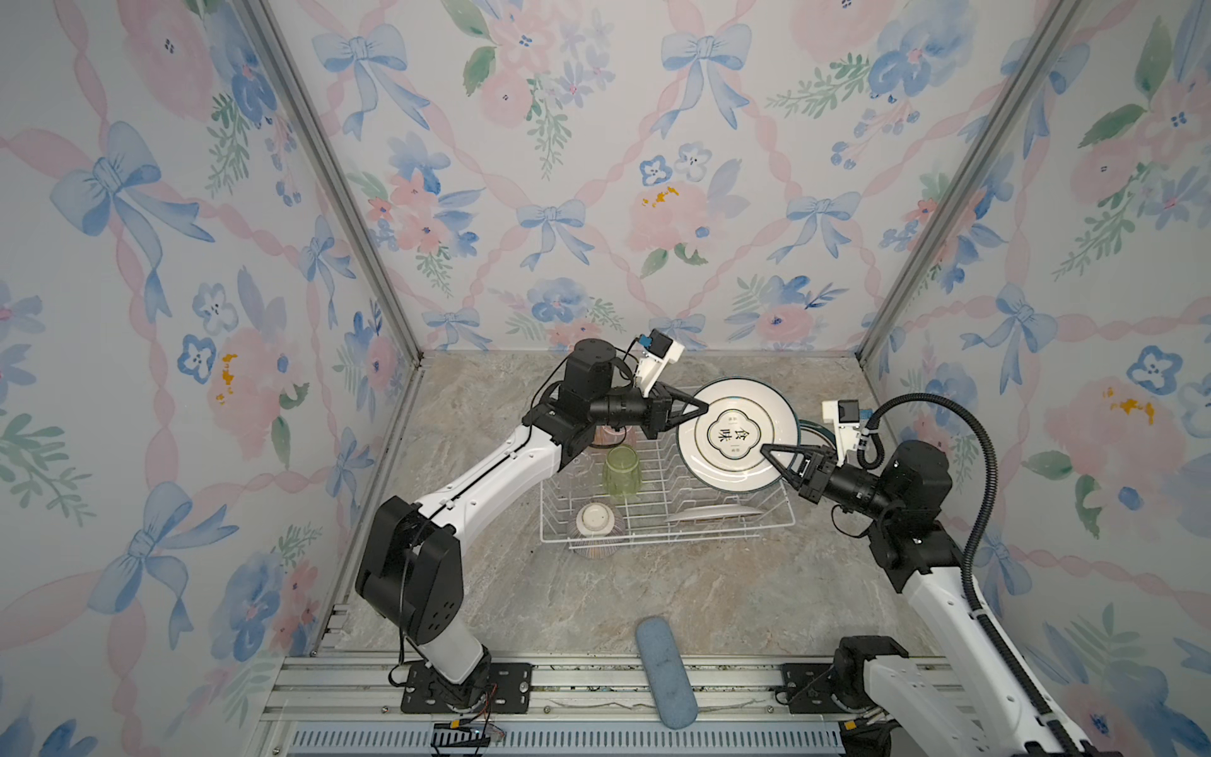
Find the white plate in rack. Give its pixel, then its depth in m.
(709, 510), 0.840 m
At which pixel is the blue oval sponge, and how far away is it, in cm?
(660, 654), 76.3 cm
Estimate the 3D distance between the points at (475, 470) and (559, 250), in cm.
66.2
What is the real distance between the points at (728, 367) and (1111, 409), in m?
0.69
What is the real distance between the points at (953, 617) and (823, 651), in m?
0.36
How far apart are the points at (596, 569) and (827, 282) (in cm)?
83.0
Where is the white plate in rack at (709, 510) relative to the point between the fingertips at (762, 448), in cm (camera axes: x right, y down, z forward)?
-5.5, 12.4, 12.9
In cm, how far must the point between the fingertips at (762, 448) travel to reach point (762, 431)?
2.7
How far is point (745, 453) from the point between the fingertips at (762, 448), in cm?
2.7
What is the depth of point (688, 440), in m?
0.72
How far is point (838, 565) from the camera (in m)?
0.89
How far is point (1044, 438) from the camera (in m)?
0.76
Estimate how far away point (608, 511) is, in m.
0.87
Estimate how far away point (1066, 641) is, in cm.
70.8
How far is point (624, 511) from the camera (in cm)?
93.1
